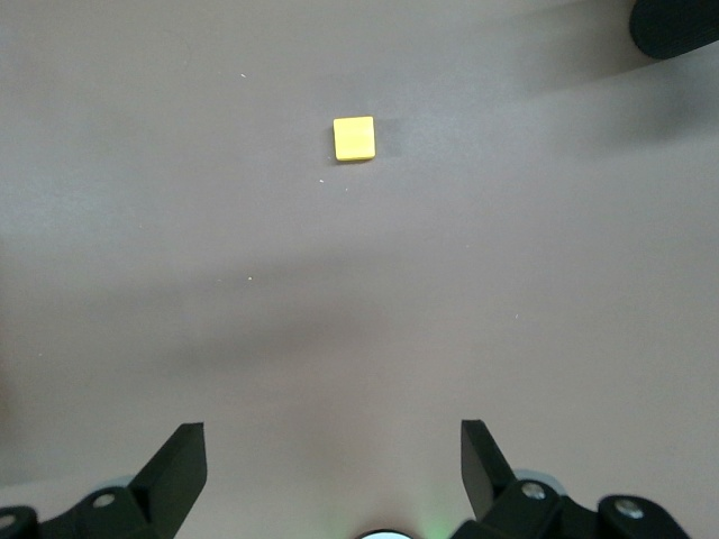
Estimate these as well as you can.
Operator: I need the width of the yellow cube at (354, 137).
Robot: Around 4.8 centimetres
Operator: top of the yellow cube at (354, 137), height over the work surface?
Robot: Around 4.7 centimetres
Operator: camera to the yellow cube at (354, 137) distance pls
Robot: Around 54.4 centimetres
